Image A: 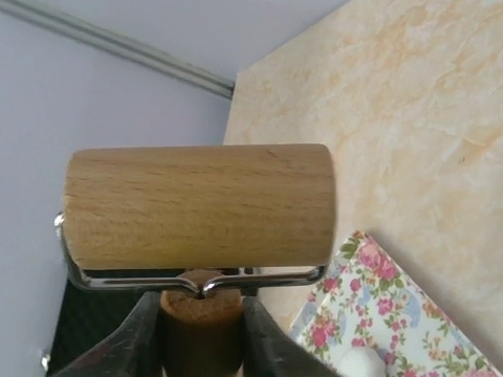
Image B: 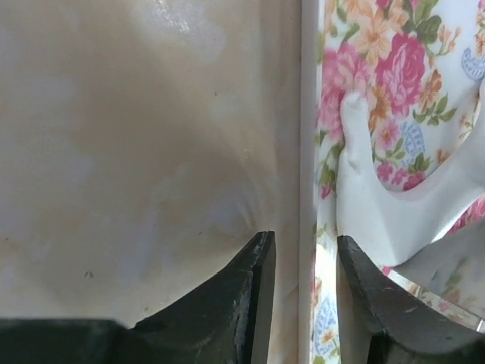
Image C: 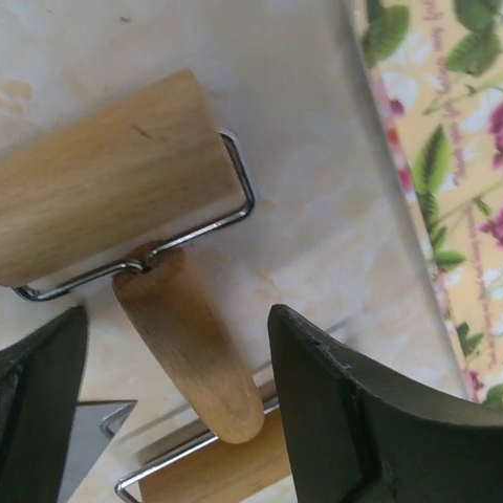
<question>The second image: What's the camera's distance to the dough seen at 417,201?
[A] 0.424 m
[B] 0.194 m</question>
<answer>[B]</answer>
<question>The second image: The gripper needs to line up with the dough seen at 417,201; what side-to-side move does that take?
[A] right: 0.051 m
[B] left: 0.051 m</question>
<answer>[A]</answer>
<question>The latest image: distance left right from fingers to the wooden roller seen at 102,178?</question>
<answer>left: 0.014 m</answer>
